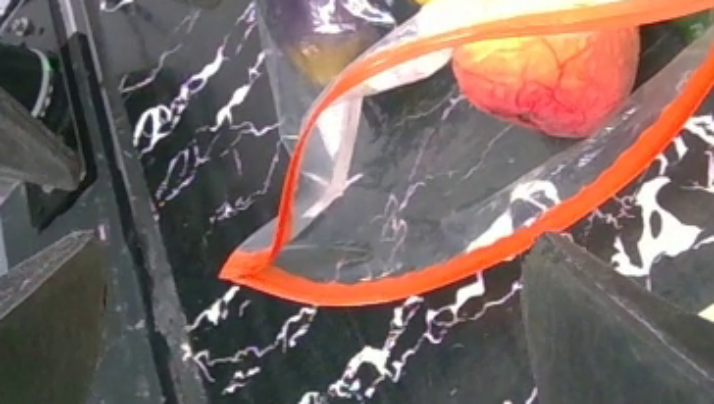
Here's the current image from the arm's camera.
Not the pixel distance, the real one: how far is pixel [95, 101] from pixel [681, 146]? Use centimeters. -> 39.7
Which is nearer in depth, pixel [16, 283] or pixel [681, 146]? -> pixel [16, 283]
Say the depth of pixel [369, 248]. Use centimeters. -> 38.3
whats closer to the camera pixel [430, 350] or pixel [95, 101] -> pixel [430, 350]
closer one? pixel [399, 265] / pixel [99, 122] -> pixel [399, 265]
